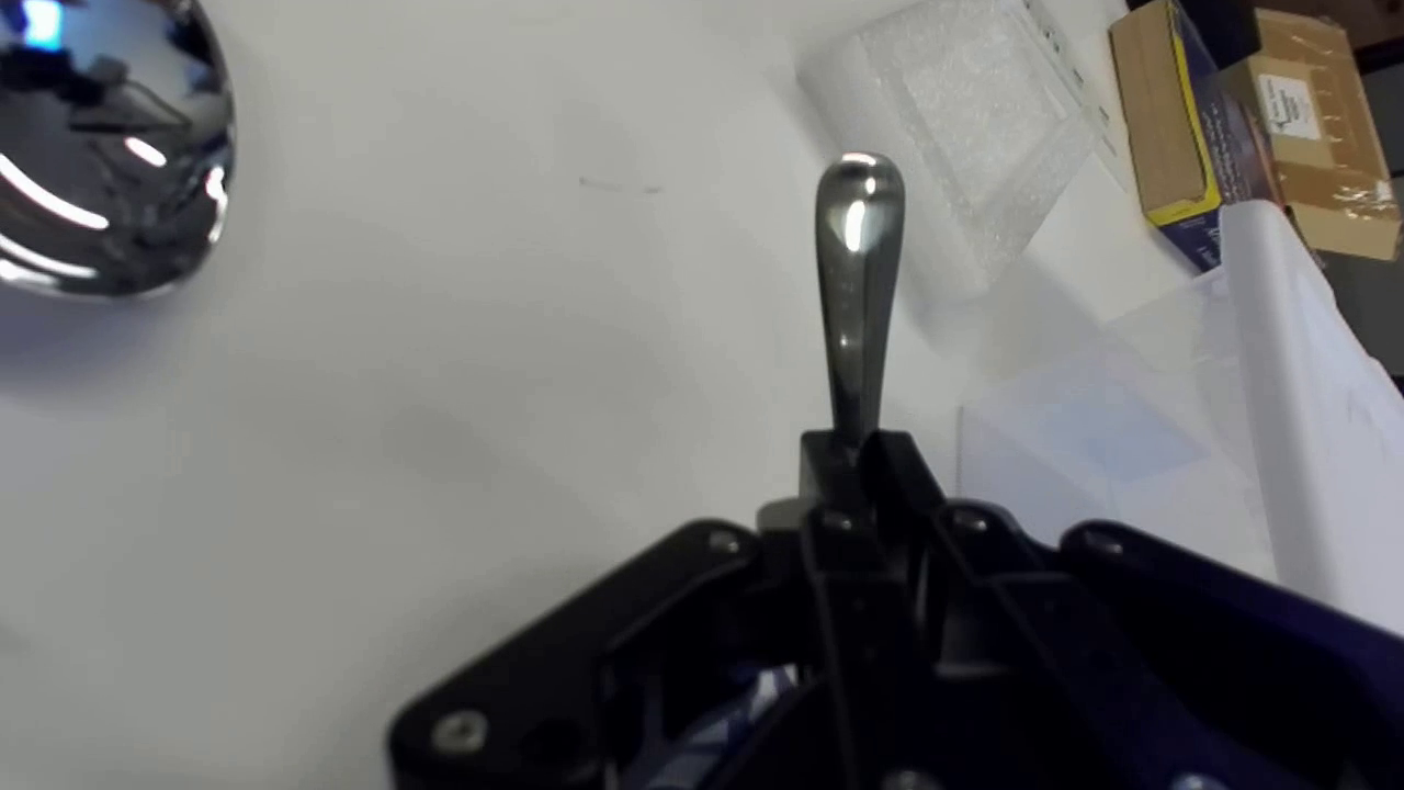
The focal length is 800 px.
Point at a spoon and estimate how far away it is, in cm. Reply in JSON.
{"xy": [859, 263], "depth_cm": 17.4}
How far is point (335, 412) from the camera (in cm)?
16.7
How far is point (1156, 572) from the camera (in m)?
0.113
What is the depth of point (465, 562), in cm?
17.8
